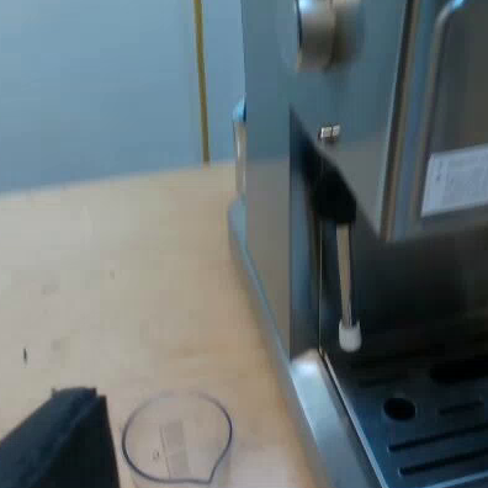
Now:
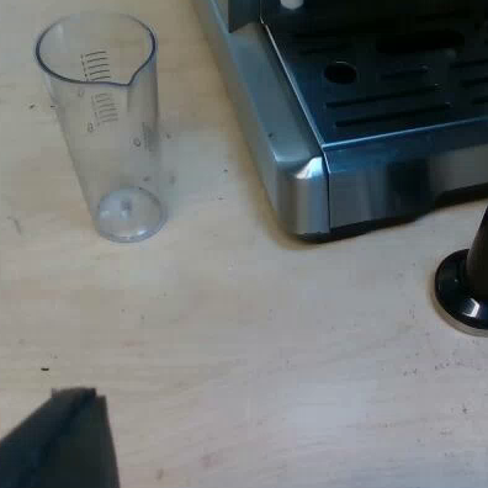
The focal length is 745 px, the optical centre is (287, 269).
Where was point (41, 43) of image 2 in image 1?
[126, 435]
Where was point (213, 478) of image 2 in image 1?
out of view
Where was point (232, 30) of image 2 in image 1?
[293, 358]
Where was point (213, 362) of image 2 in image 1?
out of view
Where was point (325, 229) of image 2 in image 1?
out of view
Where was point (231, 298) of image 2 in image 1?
out of view
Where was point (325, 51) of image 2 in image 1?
[383, 382]
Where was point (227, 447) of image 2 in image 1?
out of view
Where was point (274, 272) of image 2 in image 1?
out of view
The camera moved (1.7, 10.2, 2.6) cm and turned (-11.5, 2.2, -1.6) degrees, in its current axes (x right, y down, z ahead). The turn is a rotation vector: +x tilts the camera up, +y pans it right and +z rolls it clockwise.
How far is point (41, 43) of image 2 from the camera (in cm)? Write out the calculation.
Match in image 1: (126, 435)
Lens distortion: small
Corrected for the turn = (126, 435) rotated by (11.5, -2.2, 1.6) degrees = (97, 279)
Shift in y = 279 - 43 = 236 px
Pixels from centre = 279 - 269 = 10 px
Depth = (focal length * move down - pixels from centre * move ahead) / shift = (745 * 10.2 - 10 * 2.6) / 236 = (7599 - 26) / 236 = 7573 / 236 = 32.1 cm
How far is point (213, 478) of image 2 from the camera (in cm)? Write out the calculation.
Match in image 1: out of view, so can't triangulate
Depth by eye: about 32.9 cm
